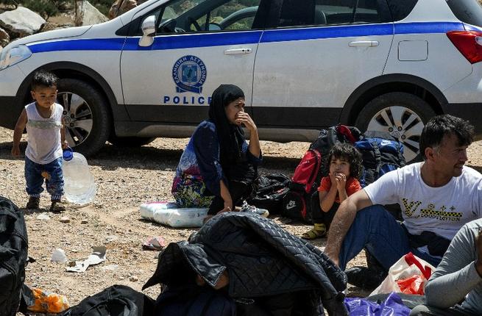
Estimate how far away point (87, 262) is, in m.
5.71
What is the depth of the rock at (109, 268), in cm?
562.5
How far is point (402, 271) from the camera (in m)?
4.65
